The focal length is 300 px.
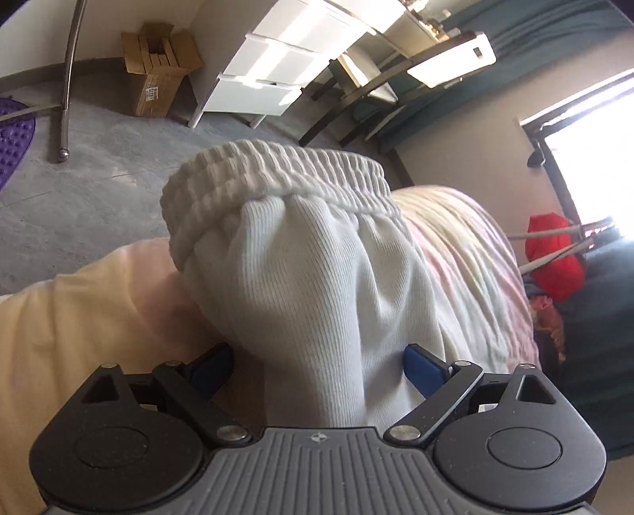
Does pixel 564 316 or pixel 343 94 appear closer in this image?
pixel 564 316

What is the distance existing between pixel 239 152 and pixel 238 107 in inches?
38.65

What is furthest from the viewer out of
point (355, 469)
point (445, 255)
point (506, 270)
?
point (506, 270)

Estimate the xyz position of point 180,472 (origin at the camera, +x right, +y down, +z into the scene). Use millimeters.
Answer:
(-27, 39, 44)

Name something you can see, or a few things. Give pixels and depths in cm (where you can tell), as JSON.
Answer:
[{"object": "purple mat", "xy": [12, 147]}, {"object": "cardboard box", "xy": [159, 67], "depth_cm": 61.7}]

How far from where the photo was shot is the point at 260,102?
0.913 meters

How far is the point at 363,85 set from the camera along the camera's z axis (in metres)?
0.973

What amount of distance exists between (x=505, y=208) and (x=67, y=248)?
1.938 metres

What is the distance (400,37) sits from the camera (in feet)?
2.538

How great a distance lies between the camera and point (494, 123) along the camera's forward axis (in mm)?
1298

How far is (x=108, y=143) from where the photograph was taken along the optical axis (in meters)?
0.689

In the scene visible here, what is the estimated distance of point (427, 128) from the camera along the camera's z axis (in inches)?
61.62

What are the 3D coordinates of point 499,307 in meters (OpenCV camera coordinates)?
(0.311, 0.053, 0.442)

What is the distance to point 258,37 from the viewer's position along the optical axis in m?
0.600

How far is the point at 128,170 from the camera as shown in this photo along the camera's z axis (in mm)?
724

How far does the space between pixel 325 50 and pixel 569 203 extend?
1.496 meters

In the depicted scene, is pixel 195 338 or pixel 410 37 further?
pixel 410 37

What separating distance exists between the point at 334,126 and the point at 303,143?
37.6cm
